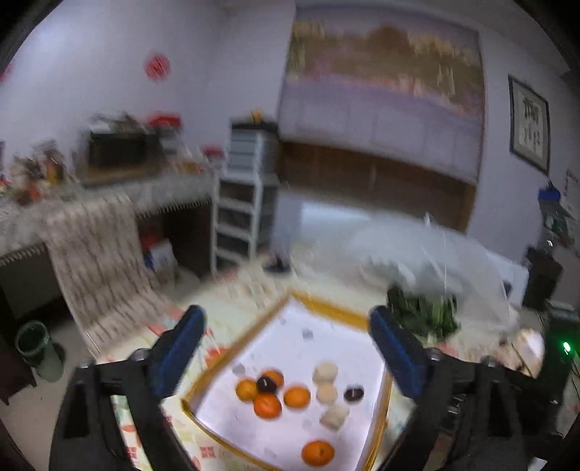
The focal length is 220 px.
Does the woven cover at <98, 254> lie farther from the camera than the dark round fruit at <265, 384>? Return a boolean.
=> True
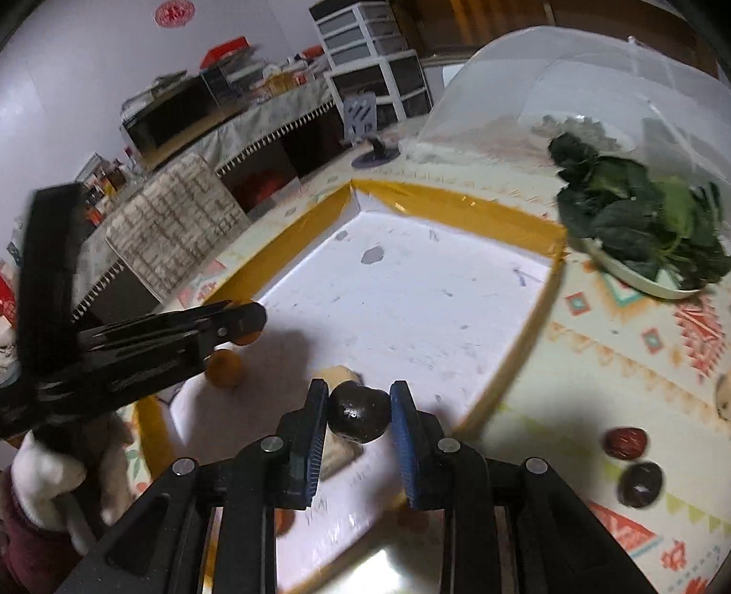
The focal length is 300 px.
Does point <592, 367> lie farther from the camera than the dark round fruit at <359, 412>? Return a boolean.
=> True
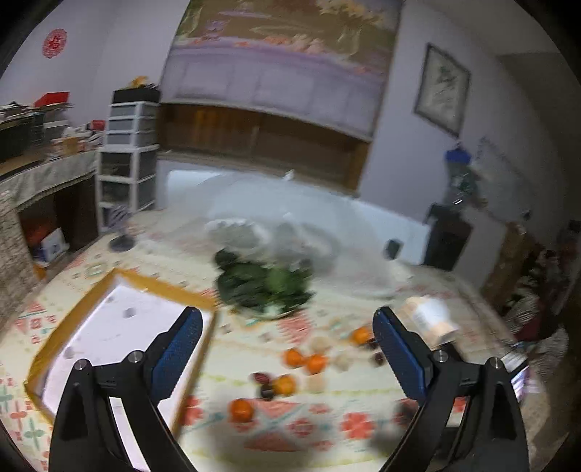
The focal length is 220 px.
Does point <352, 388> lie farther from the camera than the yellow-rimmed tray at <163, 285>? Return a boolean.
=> False
